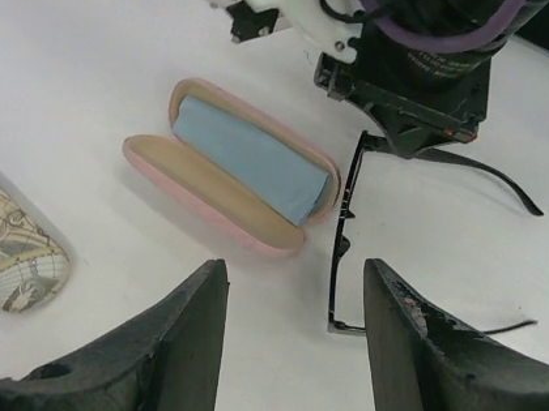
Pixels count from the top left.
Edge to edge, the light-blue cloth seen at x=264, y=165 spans 4.4 cm.
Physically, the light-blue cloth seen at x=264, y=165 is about 13.7 cm in length.
